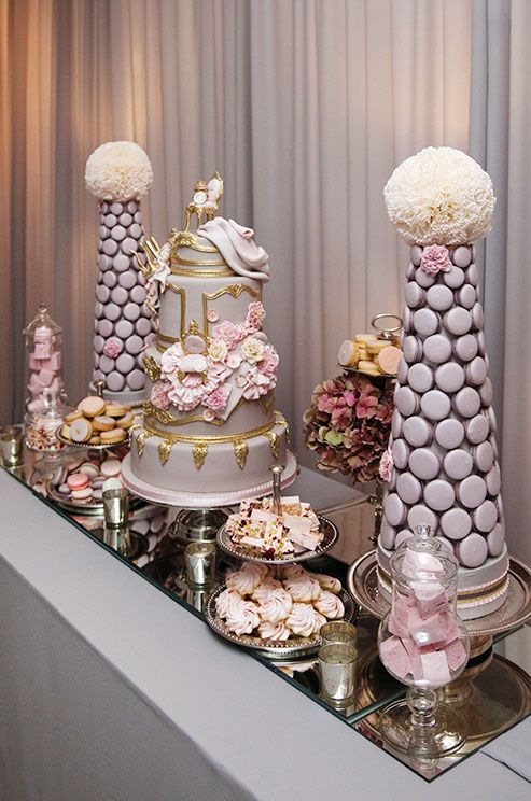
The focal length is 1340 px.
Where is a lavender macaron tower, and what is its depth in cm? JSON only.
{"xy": [446, 380], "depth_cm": 175.2}
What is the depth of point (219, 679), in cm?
176.2
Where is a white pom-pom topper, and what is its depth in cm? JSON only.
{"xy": [439, 198], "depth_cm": 171.0}
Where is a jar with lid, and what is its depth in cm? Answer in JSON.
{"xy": [423, 646], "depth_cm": 164.4}
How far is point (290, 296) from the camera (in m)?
2.654
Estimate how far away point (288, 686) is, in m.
1.748
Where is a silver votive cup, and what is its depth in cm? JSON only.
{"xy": [337, 671], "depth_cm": 170.8}
